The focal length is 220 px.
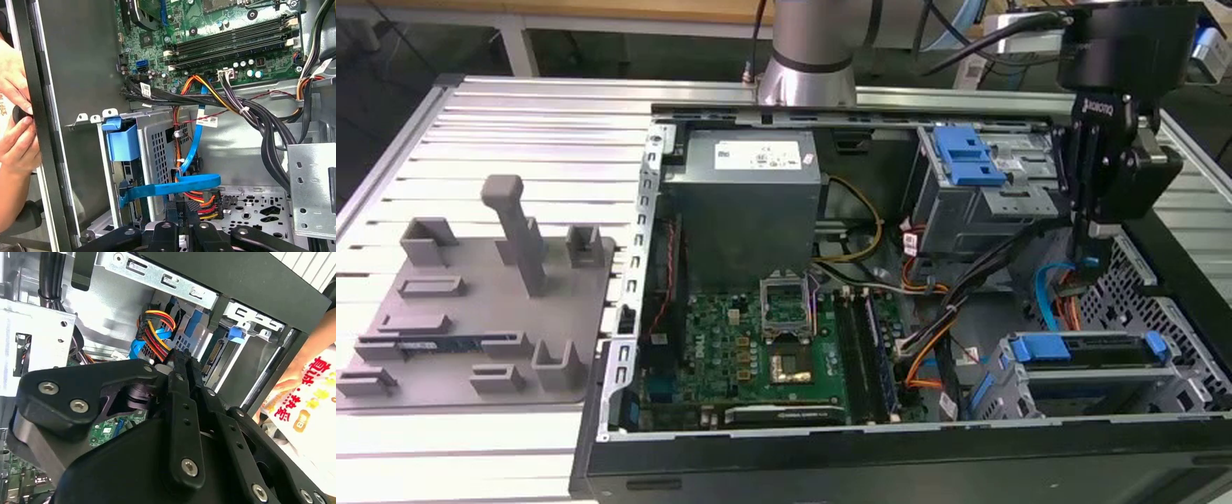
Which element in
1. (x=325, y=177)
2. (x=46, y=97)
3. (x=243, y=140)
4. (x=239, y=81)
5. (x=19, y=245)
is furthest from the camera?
(x=19, y=245)

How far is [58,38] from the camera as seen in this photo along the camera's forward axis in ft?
0.735

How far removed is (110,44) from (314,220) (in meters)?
0.312

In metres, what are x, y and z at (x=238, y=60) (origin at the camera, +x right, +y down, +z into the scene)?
(0.086, -0.081, 0.271)

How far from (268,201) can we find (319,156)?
0.554ft

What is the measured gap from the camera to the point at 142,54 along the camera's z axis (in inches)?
13.00

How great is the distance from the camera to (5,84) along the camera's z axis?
40.0 cm

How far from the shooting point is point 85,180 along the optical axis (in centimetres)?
25.2

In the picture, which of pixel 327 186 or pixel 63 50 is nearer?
pixel 327 186

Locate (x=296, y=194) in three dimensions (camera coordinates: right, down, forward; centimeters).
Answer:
(8.2, 4.3, 13.9)

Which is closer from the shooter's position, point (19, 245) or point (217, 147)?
point (217, 147)

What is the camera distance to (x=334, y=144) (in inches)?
4.96

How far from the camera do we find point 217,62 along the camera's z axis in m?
0.280

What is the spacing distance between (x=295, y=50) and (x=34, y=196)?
2.490 feet

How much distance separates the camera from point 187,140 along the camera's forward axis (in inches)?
11.35

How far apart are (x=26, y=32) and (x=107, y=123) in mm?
115

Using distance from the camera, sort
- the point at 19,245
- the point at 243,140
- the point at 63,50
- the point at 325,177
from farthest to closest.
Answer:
the point at 19,245
the point at 243,140
the point at 63,50
the point at 325,177

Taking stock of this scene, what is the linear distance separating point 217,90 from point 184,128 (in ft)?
0.211

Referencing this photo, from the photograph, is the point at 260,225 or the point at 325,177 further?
the point at 260,225

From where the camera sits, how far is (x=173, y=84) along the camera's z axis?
0.314 metres

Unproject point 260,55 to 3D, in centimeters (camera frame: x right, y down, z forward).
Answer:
(11.0, -8.4, 26.2)

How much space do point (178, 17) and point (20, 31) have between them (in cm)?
19.1

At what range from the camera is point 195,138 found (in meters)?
0.260
